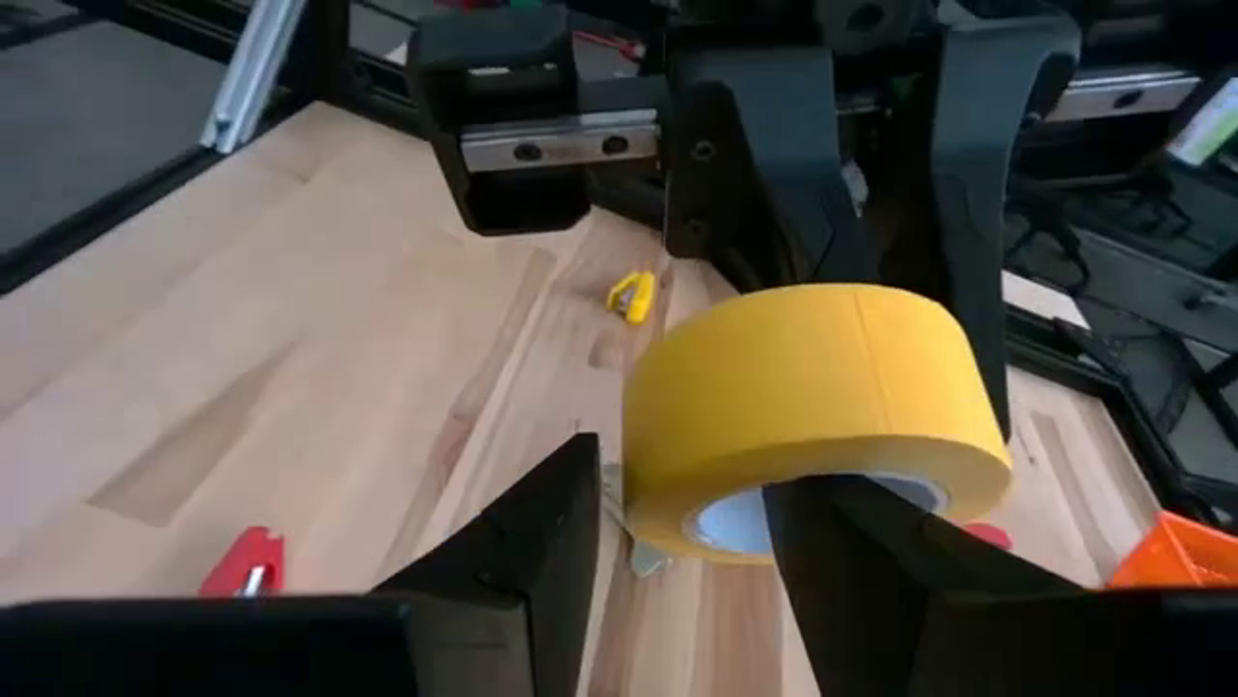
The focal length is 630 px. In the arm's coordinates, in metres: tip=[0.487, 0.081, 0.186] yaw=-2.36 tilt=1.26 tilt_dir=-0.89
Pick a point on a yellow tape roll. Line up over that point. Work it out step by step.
Yellow tape roll: at (815, 380)
Where the gripper would land: (693, 456)
Gap right in the image ≈ 0.005 m
Gap up in the image ≈ -0.011 m (measured in the arm's xy plane; from this camera angle, the point appears above the landing spot)
Image right, in the arm's axes = (cos(yaw), sin(yaw)) = (cos(-2.36), sin(-2.36)) = (-0.710, -0.704)
Image up, in the arm's axes = (-sin(yaw), cos(yaw)) = (0.704, -0.710)
Move = gap right · image right + gap up · image up = 0.005 · (-0.710, -0.704) + (-0.011) · (0.704, -0.710) = (-0.011, 0.004) m
Target = tip + move = (0.487, 0.081) + (-0.011, 0.004) = (0.476, 0.085) m
Length of the move = √((-0.011)² + 0.004²) = 0.012 m
Lined up before moving (within 0.02 m)? 0.012 < 0.02, so yes
